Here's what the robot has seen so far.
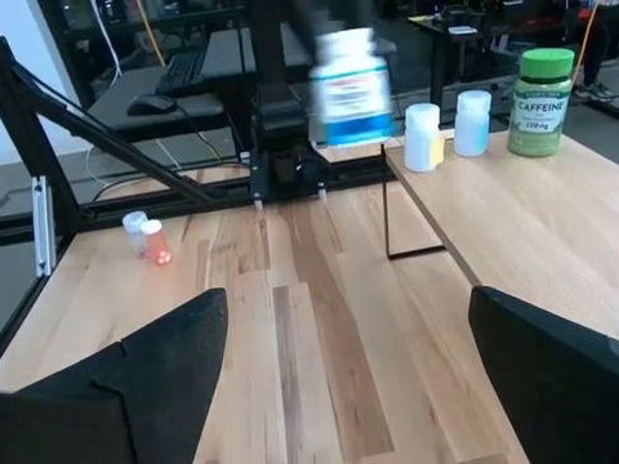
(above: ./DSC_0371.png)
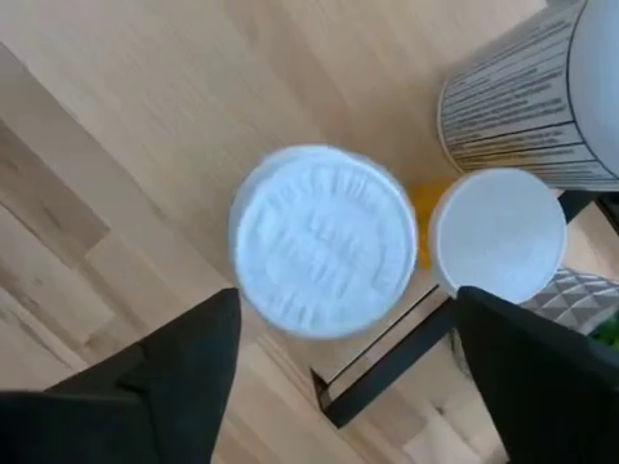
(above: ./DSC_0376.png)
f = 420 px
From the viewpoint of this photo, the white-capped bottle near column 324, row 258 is 9.8 centimeters away.
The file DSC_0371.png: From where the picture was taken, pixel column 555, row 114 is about 38.9 centimeters away.
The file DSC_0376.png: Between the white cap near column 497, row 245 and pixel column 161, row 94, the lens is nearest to the white cap near column 497, row 245.
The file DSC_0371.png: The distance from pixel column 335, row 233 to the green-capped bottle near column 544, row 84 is 31.5 centimeters.
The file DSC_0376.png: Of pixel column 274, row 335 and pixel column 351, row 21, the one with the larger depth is pixel column 274, row 335.
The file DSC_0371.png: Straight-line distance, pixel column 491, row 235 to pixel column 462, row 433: 16.5 centimeters.
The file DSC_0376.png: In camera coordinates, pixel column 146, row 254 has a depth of 31.8 centimeters.
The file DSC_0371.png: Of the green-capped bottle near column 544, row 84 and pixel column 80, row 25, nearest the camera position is the green-capped bottle near column 544, row 84.
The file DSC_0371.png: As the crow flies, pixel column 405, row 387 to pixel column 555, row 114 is 29.2 centimeters.
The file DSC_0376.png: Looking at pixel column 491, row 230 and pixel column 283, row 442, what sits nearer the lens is pixel column 491, row 230.
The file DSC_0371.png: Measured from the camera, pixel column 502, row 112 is 299.2 centimeters away.
